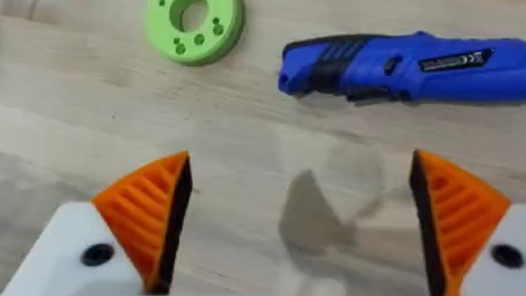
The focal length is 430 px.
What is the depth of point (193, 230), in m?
0.376
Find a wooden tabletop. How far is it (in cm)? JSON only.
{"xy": [52, 111], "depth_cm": 42.5}
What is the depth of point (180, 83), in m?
0.395
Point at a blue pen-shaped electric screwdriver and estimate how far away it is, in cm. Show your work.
Location: (425, 68)
Edges: (437, 100), (438, 37)
Span in the image = sqrt((438 - 437)**2 + (100 - 37)**2) = 63 px
Real span ~ 4.6 cm
Distance = focal length * real span / span in the image = 430 * 4.6 / 63 = 31.4 cm
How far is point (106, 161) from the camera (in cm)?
40.4
